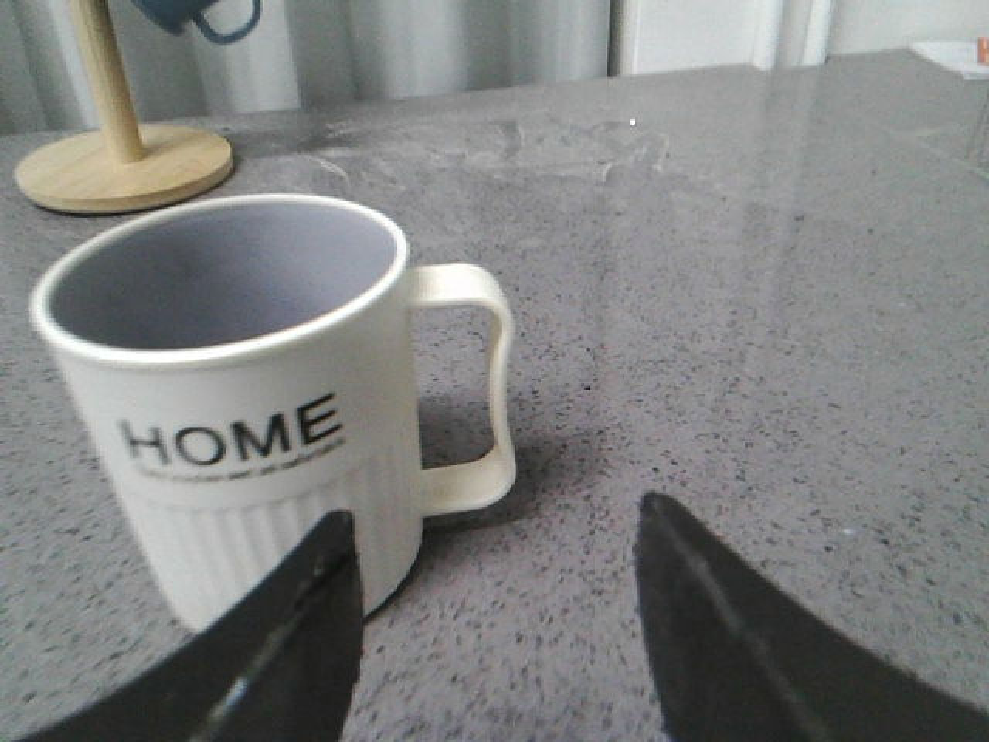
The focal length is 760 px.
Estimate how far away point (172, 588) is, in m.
0.195
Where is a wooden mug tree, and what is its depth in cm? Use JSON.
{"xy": [129, 166], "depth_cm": 47.6}
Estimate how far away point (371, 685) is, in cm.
19.2
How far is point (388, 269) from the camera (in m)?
0.191
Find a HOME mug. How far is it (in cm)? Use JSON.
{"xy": [183, 374], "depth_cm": 14.7}
